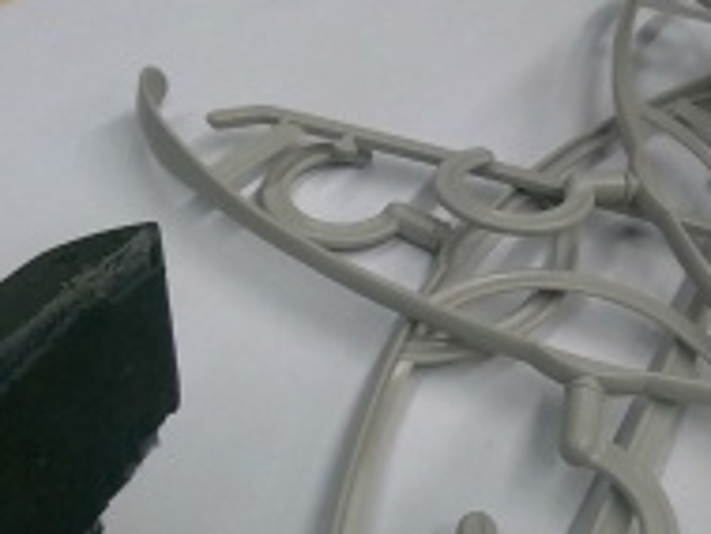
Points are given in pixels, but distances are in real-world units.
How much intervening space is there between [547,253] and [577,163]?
0.064 m

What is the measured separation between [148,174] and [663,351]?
0.224 m

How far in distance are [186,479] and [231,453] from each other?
0.015 meters

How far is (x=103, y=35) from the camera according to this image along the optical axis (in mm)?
434

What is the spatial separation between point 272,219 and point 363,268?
4.0 cm

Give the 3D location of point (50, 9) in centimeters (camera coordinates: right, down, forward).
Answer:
(-15.7, -13.6, 44.9)

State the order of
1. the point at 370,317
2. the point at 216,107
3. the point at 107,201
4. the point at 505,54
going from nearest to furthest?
the point at 370,317 → the point at 107,201 → the point at 216,107 → the point at 505,54

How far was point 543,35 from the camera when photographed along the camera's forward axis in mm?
460

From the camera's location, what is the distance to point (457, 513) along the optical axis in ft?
0.861

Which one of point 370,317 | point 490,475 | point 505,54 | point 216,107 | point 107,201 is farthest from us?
point 505,54

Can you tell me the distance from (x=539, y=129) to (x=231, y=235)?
0.530 ft

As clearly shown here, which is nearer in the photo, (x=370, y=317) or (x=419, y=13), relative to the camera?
(x=370, y=317)

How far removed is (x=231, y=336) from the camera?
30.7 cm

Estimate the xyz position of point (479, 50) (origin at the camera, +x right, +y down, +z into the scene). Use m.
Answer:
(0.069, -0.121, 0.445)

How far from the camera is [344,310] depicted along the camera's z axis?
316 mm

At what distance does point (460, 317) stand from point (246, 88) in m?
0.185

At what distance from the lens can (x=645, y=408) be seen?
27.9 centimetres

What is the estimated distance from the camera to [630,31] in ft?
1.449

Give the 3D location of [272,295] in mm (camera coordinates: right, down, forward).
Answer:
(-30, 10, 320)

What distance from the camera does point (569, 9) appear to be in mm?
482

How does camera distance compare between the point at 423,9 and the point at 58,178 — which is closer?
the point at 58,178

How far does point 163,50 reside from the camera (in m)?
0.429
